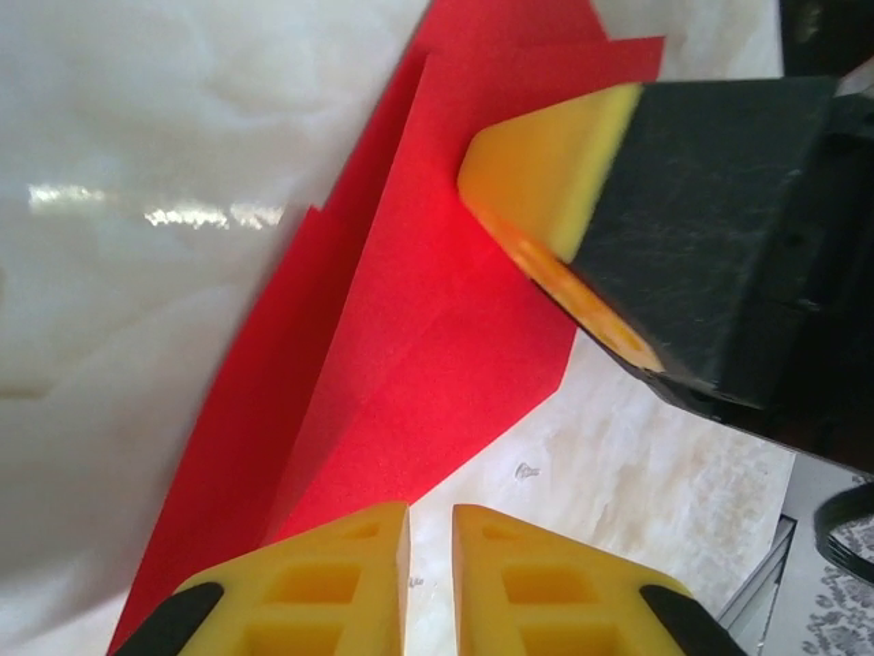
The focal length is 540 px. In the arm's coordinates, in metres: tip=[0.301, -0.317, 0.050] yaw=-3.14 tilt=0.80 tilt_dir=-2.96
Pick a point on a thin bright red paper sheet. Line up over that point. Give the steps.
Thin bright red paper sheet: at (241, 479)
Spot straight below the gripper: (320, 453)
Gap right in the image ≈ -0.019 m
Gap up in the image ≈ 0.002 m
Image right, in the arm's axes = (cos(yaw), sin(yaw)) = (cos(-3.14), sin(-3.14)) = (-1.000, -0.002)
Image up, in the arm's axes = (-sin(yaw), cos(yaw)) = (0.002, -1.000)
Move = gap right × image right + gap up × image up = -0.019 × (-1.000, -0.002) + 0.002 × (0.002, -1.000) = (0.019, -0.002) m
Goal = tip + move = (0.301, -0.317) + (0.019, -0.002) = (0.320, -0.319) m
Length of the move = √(0.019² + (-0.002)²) = 0.019 m
Lined up before moving (within 0.02 m)? 0.019 < 0.02, so yes
